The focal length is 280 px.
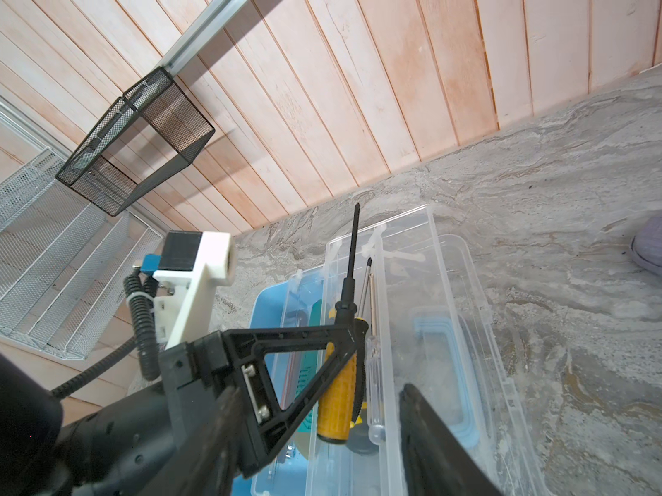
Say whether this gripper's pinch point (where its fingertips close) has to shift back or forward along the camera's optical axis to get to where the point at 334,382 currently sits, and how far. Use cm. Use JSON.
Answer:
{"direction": "forward", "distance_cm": 7.8}

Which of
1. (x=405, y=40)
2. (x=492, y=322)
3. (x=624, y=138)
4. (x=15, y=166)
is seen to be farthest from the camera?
(x=15, y=166)

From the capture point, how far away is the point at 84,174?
0.599m

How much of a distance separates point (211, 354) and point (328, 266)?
18.9 cm

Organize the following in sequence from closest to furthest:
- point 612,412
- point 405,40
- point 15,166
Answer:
1. point 612,412
2. point 405,40
3. point 15,166

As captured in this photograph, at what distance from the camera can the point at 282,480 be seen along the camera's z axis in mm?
340

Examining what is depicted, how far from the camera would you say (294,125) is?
0.567 m

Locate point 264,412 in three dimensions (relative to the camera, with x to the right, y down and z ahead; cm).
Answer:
(-3.4, 7.7, 13.9)

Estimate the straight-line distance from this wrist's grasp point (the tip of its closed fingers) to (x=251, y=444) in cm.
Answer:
5.9

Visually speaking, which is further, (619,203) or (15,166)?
(15,166)

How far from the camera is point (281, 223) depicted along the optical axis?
0.706 metres

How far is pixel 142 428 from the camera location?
134 millimetres

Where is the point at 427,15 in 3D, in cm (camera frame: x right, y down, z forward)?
(14.2, -32.2, 41.3)

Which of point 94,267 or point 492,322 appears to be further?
point 94,267

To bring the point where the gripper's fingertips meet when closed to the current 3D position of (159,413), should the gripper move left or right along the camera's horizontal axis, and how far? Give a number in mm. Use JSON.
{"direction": "left", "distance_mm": 81}

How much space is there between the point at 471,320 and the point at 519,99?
1.215 feet

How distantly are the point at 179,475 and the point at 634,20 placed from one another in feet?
2.087

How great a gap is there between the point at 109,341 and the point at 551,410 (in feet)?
2.959

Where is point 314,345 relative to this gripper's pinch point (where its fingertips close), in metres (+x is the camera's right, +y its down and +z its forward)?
(-0.005, 0.010, 0.083)

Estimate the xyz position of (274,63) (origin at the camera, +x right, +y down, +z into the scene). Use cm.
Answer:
(-10.3, -31.3, 48.9)

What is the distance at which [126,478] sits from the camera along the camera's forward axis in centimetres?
12.6

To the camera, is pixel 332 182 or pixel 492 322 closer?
pixel 492 322

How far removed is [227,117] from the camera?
576 millimetres

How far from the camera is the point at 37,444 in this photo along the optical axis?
114 millimetres

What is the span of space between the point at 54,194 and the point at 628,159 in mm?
1086

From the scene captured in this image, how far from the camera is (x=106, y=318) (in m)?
0.620

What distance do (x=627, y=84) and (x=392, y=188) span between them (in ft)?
1.112
